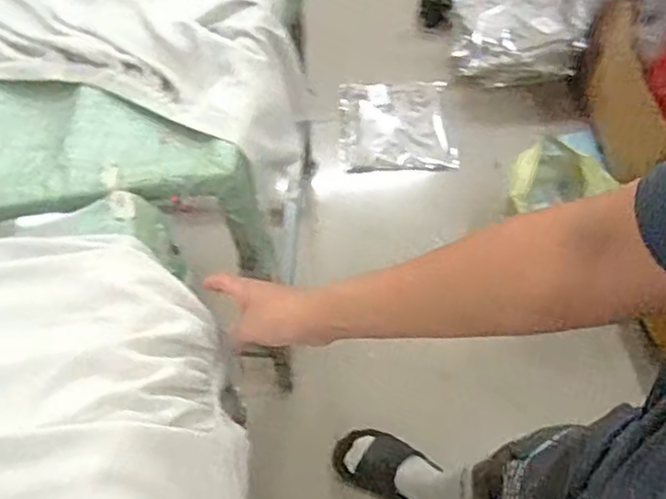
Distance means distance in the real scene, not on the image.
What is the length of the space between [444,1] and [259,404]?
1172 millimetres

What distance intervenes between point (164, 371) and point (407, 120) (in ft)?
4.010

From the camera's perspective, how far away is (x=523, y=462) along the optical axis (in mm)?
674

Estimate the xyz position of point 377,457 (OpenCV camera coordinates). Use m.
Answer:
(0.083, 0.389, 1.221)

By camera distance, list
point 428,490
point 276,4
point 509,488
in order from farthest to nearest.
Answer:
point 428,490
point 276,4
point 509,488

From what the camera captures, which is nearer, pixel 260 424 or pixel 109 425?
pixel 109 425

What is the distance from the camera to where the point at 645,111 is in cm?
132.4

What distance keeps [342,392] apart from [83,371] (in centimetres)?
81.5

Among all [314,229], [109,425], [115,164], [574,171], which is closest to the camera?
[109,425]

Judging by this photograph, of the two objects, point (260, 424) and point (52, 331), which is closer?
point (52, 331)

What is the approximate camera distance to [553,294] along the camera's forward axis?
414mm

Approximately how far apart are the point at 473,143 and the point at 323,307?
1.172 m

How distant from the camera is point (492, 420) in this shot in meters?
1.293

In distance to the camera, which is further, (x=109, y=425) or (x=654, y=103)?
(x=654, y=103)

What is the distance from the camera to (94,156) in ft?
2.563

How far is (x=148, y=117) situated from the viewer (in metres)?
0.791

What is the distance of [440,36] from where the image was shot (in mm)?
1754

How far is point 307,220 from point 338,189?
0.388 feet

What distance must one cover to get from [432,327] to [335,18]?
4.748ft

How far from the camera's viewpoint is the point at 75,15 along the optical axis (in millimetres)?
938

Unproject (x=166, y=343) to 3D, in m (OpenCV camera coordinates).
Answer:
(-0.151, 0.085, 0.591)

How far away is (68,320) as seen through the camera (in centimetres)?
59.6

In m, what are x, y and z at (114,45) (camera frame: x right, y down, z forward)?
(-0.283, -0.264, 0.843)
